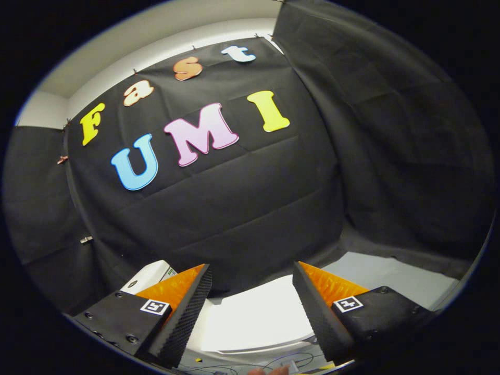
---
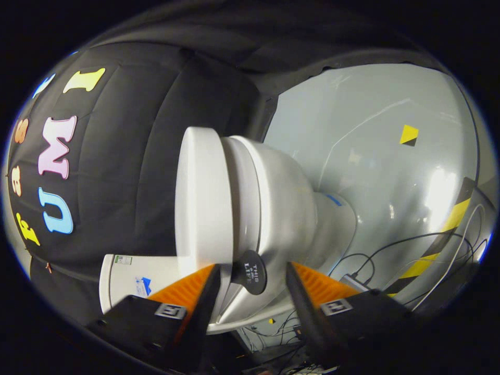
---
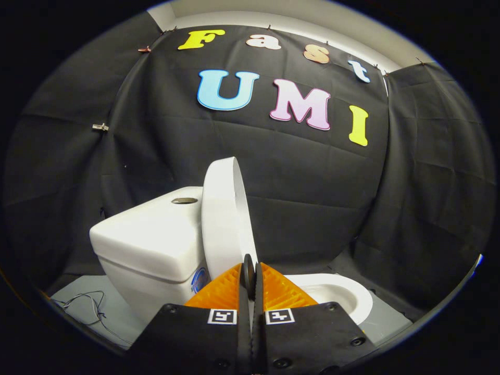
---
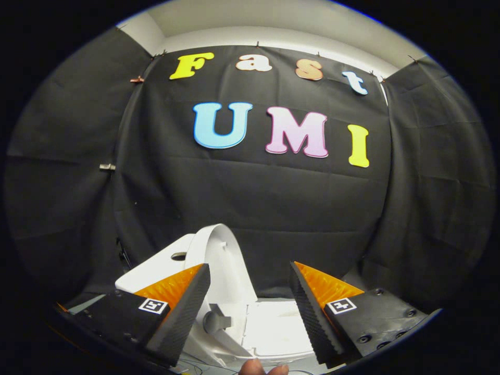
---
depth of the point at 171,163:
80.7 cm
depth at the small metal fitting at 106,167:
69.7 cm
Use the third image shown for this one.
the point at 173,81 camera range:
68.0 cm
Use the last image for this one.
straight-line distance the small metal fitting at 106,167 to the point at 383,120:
187.2 cm
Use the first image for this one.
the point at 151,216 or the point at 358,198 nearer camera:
the point at 151,216
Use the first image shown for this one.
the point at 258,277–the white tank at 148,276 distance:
75.6 cm
